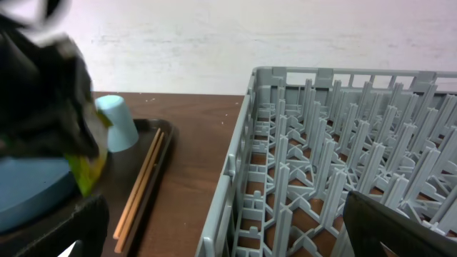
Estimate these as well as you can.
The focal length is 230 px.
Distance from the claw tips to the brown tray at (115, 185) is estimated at 29.9cm.
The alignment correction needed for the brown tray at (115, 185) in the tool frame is 16.5cm to the left and 14.8cm down.
